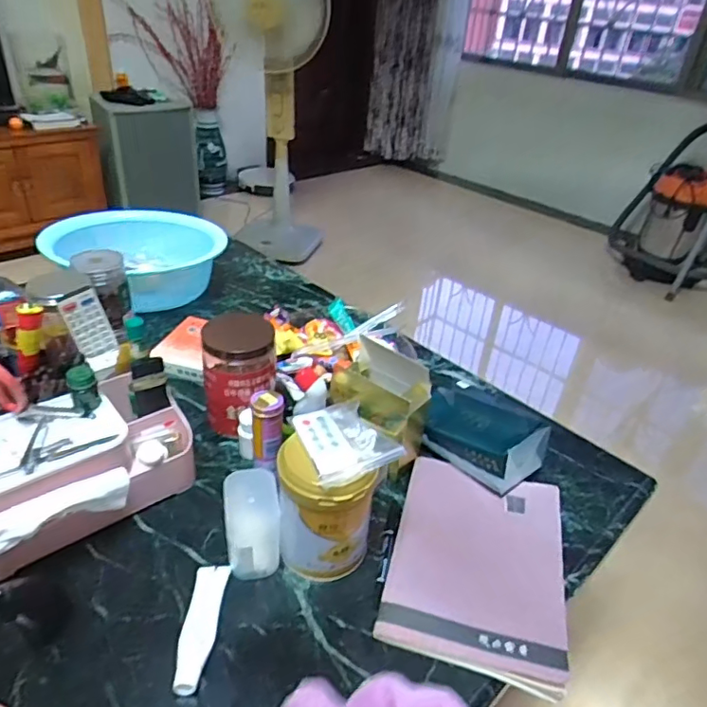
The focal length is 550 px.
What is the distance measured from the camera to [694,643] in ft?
3.725

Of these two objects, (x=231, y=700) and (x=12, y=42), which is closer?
(x=231, y=700)

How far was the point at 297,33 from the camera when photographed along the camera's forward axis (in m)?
2.098

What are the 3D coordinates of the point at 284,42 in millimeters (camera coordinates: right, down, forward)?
(-267, -1211, 2133)

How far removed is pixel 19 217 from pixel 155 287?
1.347m

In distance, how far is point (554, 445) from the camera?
0.801 m

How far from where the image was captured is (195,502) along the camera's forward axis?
2.168 feet

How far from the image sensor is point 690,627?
1.141 m

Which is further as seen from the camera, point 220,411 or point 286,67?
point 286,67

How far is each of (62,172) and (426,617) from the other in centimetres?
220.5

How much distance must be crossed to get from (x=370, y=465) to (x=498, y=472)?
21.6 centimetres

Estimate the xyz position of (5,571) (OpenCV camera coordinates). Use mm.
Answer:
(-354, 221, 557)

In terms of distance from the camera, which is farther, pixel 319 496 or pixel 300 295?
pixel 300 295

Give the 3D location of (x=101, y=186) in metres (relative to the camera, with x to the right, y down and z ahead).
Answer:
(-1.074, -0.714, 2.340)

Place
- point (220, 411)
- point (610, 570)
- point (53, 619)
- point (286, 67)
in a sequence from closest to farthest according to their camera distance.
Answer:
point (53, 619) → point (220, 411) → point (610, 570) → point (286, 67)

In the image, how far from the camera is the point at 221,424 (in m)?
0.741

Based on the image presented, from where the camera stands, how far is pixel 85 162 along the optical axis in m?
2.218

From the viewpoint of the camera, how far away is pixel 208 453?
28.82 inches

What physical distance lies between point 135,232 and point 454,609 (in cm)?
87.3

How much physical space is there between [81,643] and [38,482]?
158 mm

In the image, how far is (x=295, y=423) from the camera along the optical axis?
57.3 cm

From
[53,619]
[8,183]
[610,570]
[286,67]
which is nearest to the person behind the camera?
[53,619]

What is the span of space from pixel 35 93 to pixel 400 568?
241.3 centimetres
